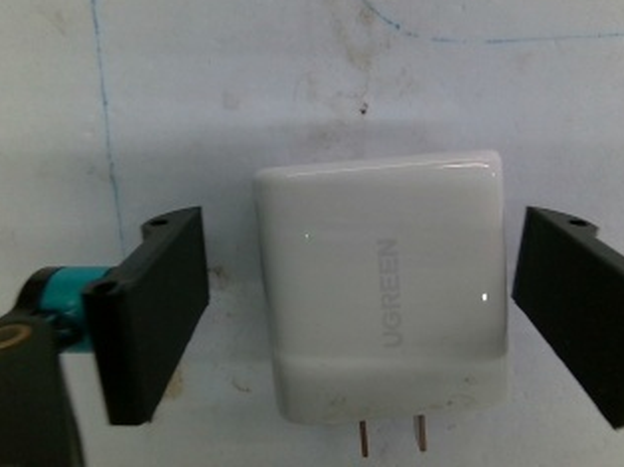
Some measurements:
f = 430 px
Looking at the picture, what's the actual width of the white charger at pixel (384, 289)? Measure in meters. It measures about 0.044 m.
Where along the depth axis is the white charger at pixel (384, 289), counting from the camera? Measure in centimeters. 7.8 cm, roughly.
